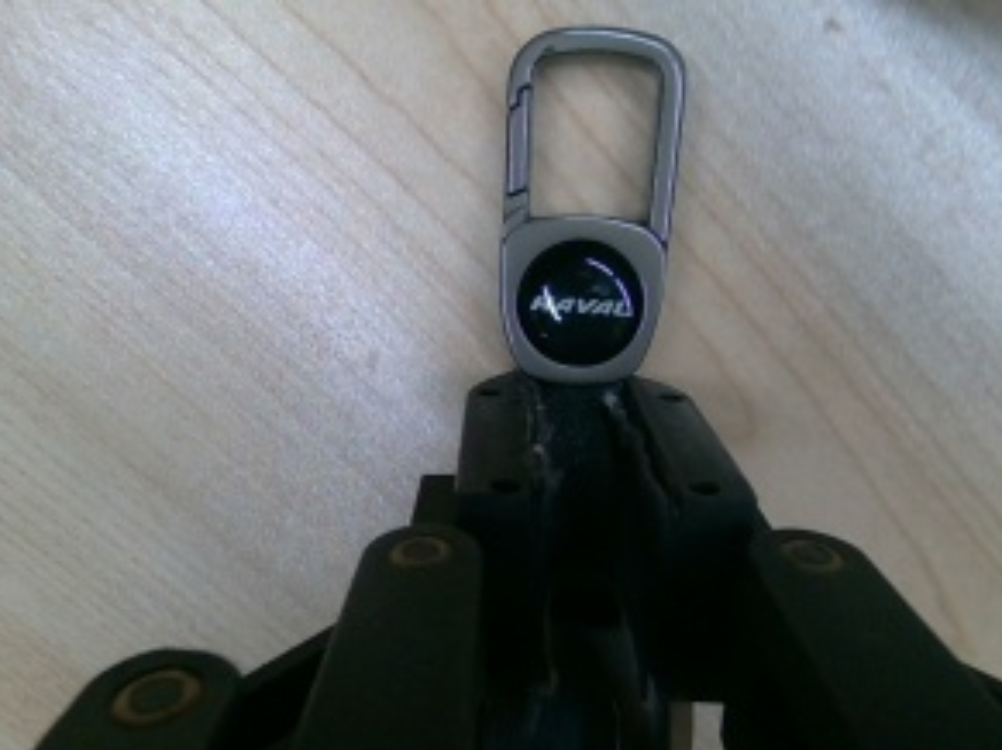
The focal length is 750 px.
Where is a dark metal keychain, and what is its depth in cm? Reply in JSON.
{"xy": [580, 259], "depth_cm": 7.9}
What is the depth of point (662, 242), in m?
0.092
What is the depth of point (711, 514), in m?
0.071
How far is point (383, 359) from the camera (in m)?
0.106
